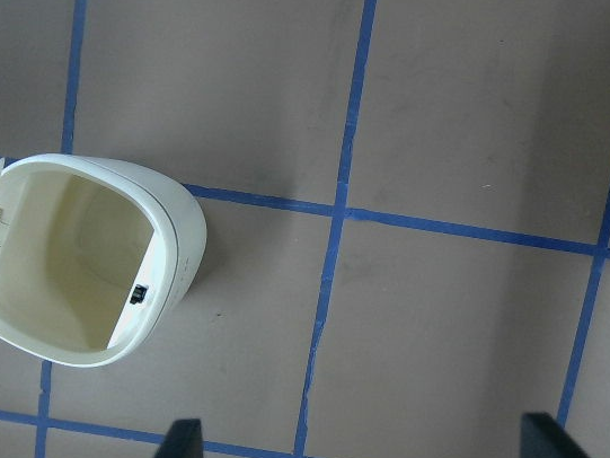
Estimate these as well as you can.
What depth would a depth sensor at the camera report for the point at (17, 244)? -> 37.7 centimetres
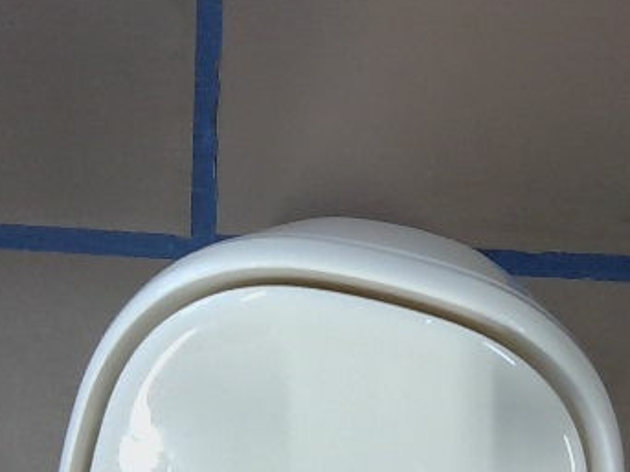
What depth would a depth sensor at the camera report for the point at (425, 406)? -> 18.5 centimetres
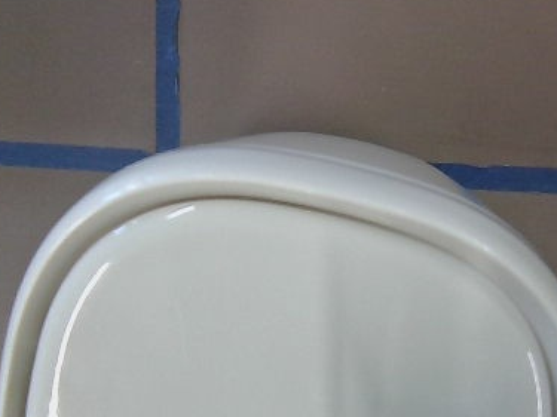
What depth would a depth sensor at the camera report for the point at (80, 37)? -> 28.0 centimetres
